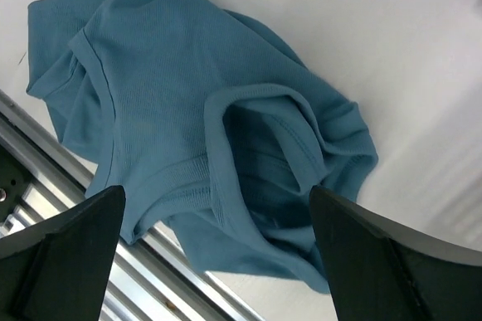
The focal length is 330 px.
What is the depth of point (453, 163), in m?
0.239
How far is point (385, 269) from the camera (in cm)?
8.4
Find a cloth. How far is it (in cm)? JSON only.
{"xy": [197, 111], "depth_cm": 24.4}
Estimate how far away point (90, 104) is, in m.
0.291
